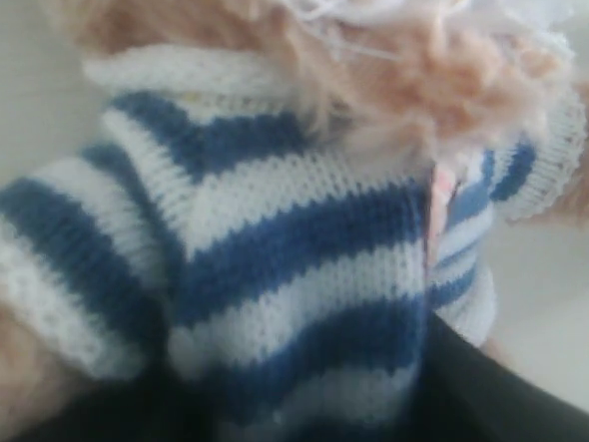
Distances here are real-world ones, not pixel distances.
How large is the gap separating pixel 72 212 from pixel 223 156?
1.10 inches

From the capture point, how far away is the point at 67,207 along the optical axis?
0.084 meters

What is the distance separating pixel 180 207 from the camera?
7.9cm

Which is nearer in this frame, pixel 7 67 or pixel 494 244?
pixel 7 67

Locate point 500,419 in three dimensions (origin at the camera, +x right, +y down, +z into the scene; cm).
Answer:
(2.5, 2.4, 6.2)

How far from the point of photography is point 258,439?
3.03 inches

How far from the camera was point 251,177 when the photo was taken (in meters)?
0.079

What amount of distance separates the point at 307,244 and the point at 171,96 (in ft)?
0.111

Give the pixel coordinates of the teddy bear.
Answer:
(425,86)

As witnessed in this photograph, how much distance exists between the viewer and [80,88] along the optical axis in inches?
5.91

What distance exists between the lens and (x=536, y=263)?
231 millimetres

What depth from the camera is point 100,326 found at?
82 millimetres

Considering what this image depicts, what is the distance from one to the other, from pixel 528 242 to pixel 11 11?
21.9cm

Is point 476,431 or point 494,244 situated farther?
point 494,244

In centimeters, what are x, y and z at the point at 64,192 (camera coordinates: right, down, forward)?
(-4.0, -0.5, 8.5)

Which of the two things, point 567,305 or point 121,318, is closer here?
point 121,318

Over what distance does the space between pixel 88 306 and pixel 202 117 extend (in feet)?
0.119

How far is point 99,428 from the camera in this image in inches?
2.48
